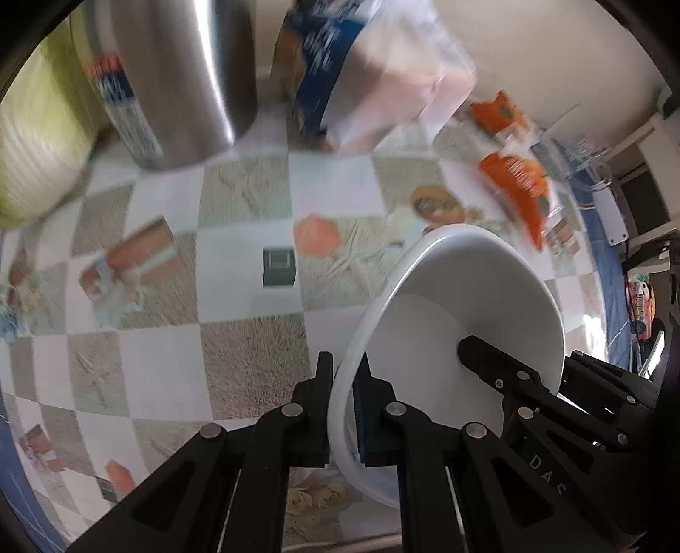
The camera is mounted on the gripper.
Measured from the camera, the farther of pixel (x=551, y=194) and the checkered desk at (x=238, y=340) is pixel (x=551, y=194).
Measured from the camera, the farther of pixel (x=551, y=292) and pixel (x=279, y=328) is pixel (x=551, y=292).
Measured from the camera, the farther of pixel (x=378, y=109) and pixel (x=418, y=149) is pixel (x=418, y=149).
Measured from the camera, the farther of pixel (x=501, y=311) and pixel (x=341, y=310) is pixel (x=341, y=310).
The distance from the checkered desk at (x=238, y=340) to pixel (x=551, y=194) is 0.318 metres.
